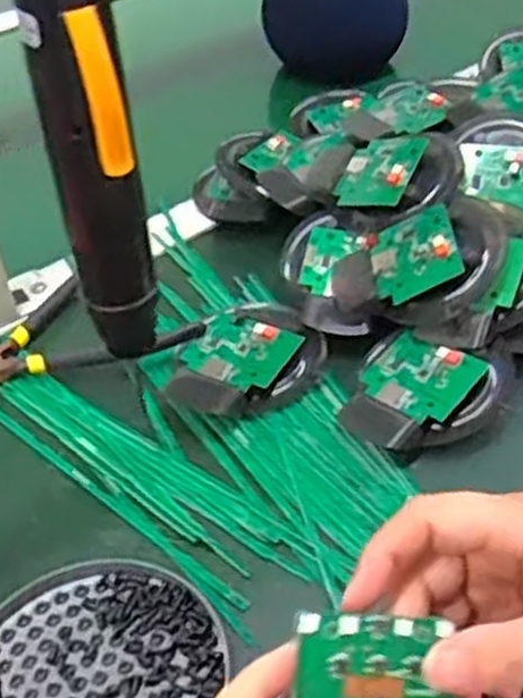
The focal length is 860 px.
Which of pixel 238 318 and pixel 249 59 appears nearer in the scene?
pixel 238 318

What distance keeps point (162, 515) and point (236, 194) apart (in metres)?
0.269

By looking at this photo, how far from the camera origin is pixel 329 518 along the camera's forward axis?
440mm

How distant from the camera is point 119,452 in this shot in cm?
48.1

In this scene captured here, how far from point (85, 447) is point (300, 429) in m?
0.117

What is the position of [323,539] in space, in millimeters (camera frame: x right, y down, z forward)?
(31, 94, 432)

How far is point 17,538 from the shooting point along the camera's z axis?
449 millimetres

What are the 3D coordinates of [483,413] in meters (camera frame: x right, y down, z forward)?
(0.120, 0.035, 0.460)

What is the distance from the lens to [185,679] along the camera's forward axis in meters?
0.375

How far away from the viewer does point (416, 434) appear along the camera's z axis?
457mm

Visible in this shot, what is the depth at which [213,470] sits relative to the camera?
473 mm

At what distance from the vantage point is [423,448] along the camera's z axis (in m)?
0.457

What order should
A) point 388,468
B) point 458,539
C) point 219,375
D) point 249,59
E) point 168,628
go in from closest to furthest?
point 458,539 < point 168,628 < point 388,468 < point 219,375 < point 249,59

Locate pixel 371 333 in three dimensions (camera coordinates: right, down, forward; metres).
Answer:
(0.066, -0.010, 0.515)

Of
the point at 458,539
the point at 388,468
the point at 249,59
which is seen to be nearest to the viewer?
the point at 458,539

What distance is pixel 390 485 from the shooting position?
17.62 inches

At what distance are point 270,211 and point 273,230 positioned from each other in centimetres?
1.4

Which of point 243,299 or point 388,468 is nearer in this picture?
point 388,468

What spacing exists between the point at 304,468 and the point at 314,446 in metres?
0.015

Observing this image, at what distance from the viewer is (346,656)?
312 millimetres

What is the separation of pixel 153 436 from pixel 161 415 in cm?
1.4

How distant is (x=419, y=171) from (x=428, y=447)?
202mm

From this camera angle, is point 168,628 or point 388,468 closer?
point 168,628
